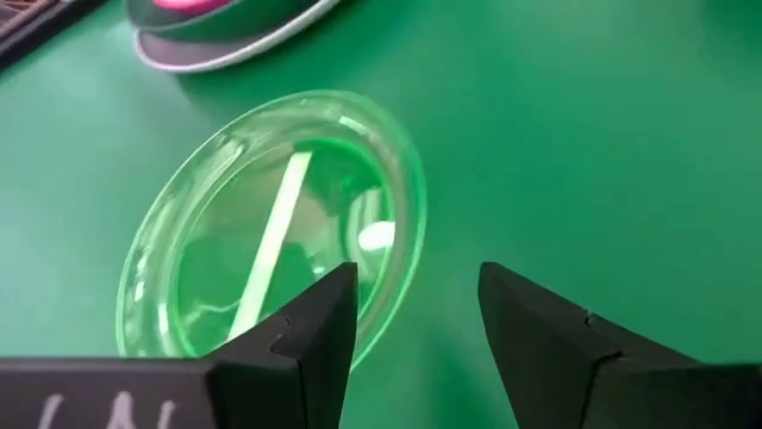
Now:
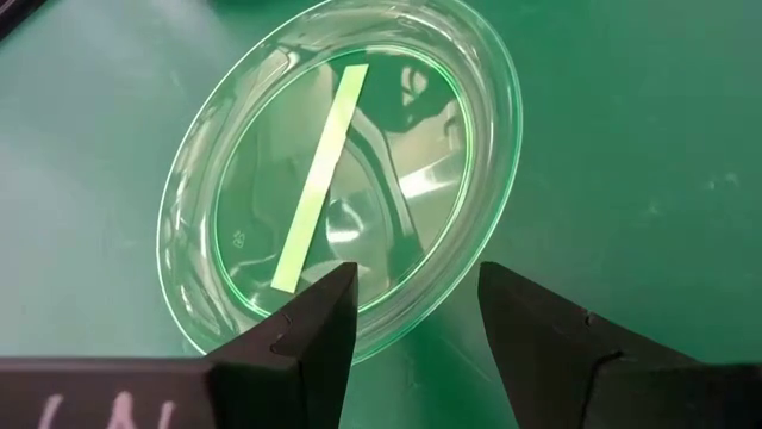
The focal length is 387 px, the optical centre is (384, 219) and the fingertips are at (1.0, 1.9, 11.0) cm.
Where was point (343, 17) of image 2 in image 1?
[284, 115]
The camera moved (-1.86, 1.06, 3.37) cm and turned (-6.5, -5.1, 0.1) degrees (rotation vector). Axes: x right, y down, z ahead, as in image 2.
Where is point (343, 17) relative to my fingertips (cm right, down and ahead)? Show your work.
Same point in image 1: (284, 115)
Lens distortion: small
Without the rotation = (284, 115) rotated by (6.5, 5.1, -0.1) degrees = (317, 69)
Shift in y = 69 - 17 = 52 px
Pixels from centre = 69 - 219 = -150 px
Depth = (focal length * move down - pixels from centre * move ahead) / shift = (387 * 1.06 - (-150) * 3.37) / 52 = (410.22 - (-505.5)) / 52 = 915.72 / 52 = 17.6 cm
Right of the camera = (x - centre x) * depth / focal length = (343 - 384) * 17.6 / 387 = -1.9 cm
Down from the camera = (y - centre y) * depth / focal length = (17 - 219) * 17.6 / 387 = -9.2 cm
Offset = (right, down, depth) - fingertips = (-1.9, -9.2, 17.6) - (1.0, 1.9, 11.0) = (-2.9, -11.1, 6.6) cm
Is that point where the fingertips would close? no
